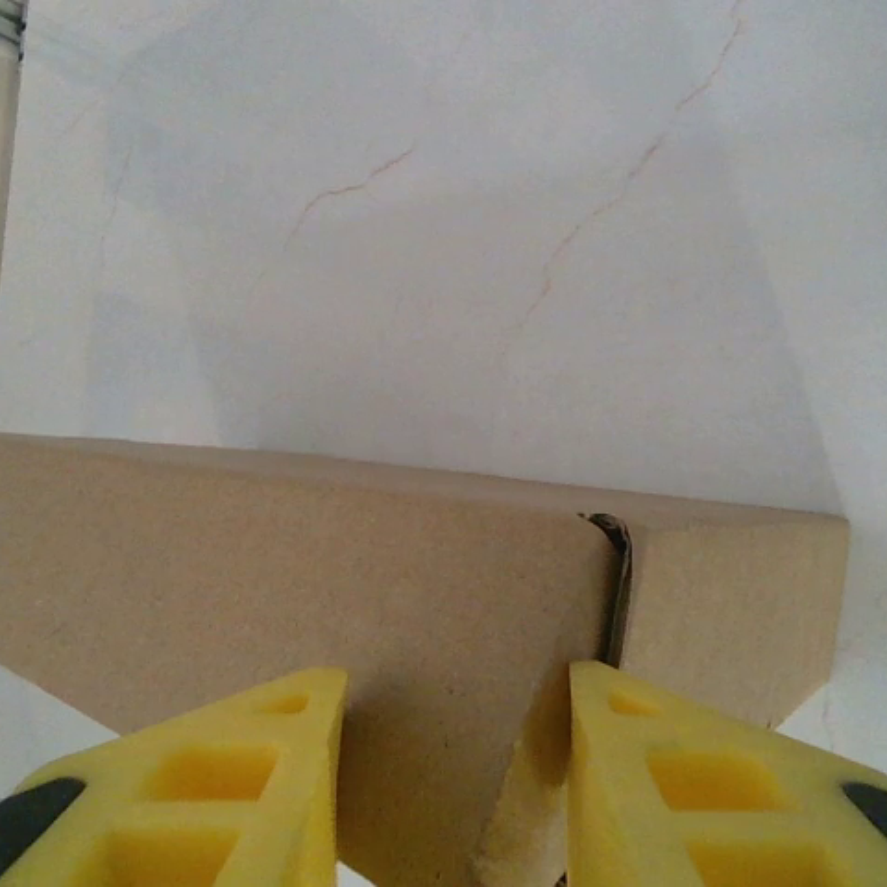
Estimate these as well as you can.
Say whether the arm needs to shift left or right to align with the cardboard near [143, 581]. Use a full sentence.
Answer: Relative to the end effector, the cardboard falls on the left.
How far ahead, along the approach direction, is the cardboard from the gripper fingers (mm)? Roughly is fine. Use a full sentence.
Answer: Ignoring sideways offset, the cardboard is ahead of the fingertips along the gripper's pointing direction by 44 mm.
